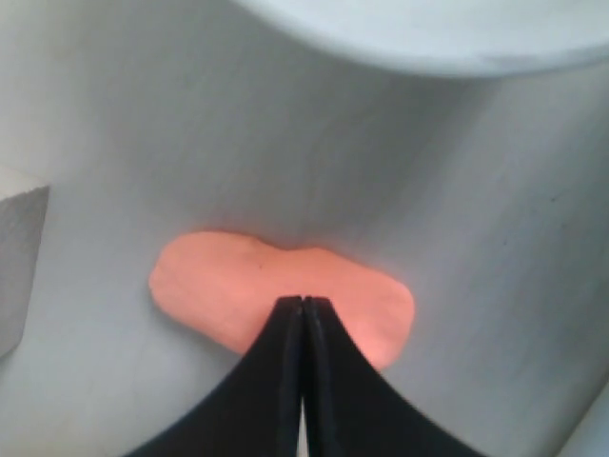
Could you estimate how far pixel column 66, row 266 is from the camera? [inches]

6.0 in

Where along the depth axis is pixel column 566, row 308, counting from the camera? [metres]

0.133 m

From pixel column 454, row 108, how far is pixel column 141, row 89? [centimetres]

8.7 cm

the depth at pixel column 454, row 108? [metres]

0.124 m

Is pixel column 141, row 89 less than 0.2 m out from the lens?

yes

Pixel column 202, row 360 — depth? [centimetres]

15.5 cm

